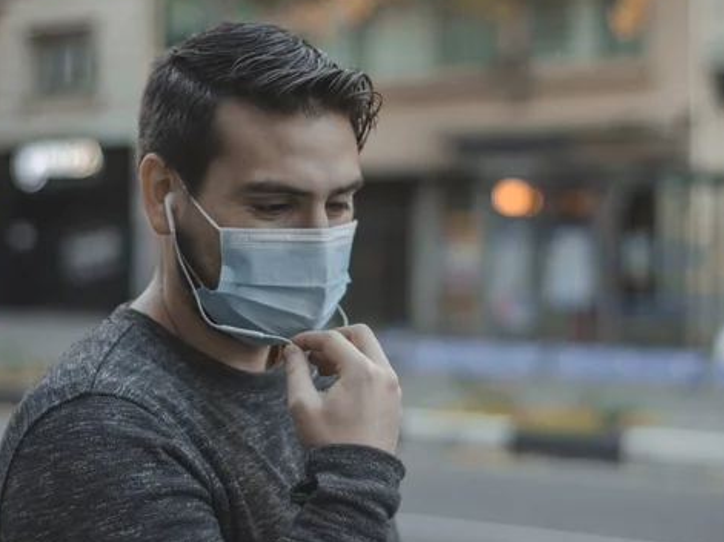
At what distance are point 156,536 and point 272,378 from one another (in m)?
0.32

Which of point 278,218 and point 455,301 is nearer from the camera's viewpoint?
point 278,218

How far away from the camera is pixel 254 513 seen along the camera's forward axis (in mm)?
1310

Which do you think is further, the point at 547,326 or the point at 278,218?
the point at 547,326

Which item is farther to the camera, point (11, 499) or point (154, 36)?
point (154, 36)

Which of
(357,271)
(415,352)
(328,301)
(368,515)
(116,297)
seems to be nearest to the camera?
(368,515)

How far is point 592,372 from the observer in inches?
549

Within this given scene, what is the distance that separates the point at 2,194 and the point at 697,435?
1730 centimetres

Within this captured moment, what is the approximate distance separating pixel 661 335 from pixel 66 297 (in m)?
12.1

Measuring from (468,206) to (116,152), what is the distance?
279 inches

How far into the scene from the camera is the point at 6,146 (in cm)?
2259

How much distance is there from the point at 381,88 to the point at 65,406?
17.5 metres

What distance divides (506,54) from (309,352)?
16675 mm

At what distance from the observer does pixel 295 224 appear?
139 cm

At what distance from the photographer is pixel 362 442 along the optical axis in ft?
3.98

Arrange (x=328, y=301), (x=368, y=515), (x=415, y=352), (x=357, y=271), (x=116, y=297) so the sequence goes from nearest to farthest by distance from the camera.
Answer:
(x=368, y=515)
(x=328, y=301)
(x=415, y=352)
(x=357, y=271)
(x=116, y=297)

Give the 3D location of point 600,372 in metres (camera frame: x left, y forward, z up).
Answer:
(-2.83, 13.91, -1.21)

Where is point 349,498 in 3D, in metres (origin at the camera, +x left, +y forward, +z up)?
(0.01, 1.17, -0.23)

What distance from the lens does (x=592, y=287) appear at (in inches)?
642

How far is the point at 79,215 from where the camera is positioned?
2262 centimetres

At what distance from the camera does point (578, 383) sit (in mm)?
13262

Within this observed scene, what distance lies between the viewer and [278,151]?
4.23 feet

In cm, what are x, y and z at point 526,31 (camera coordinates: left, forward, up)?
(-244, 1735, 356)
